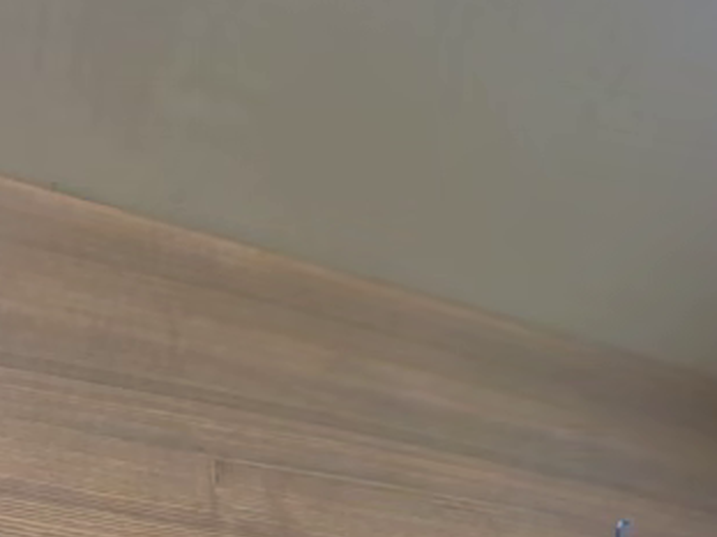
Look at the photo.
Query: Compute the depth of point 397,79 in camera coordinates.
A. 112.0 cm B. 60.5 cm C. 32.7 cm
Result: B
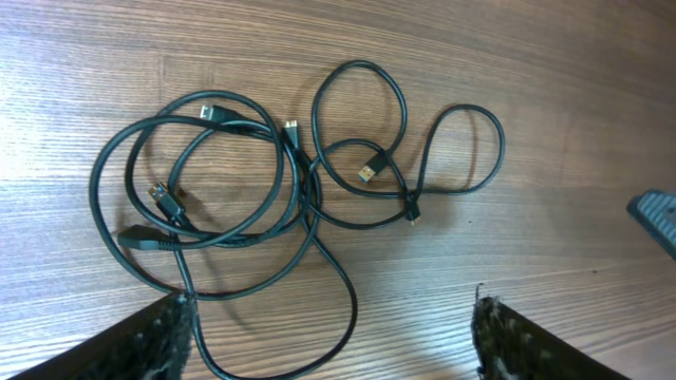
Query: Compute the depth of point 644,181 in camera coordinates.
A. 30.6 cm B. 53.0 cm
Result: B
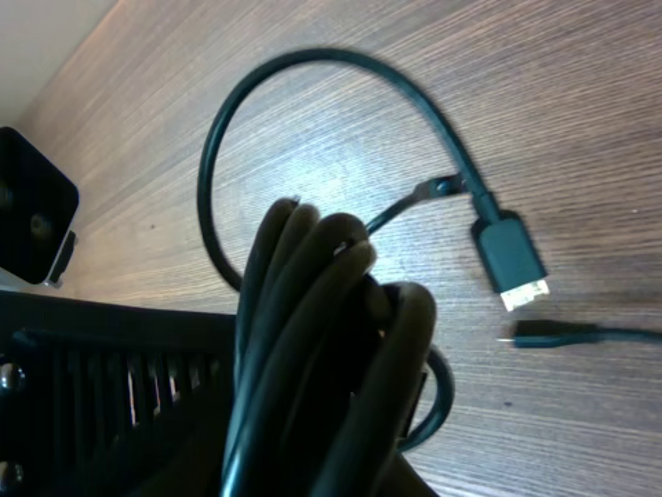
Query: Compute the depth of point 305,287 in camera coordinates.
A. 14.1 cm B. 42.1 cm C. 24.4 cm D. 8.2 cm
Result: D
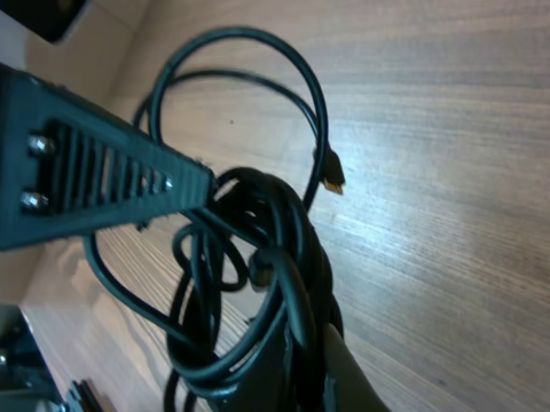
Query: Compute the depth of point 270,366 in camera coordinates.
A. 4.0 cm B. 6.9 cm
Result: B
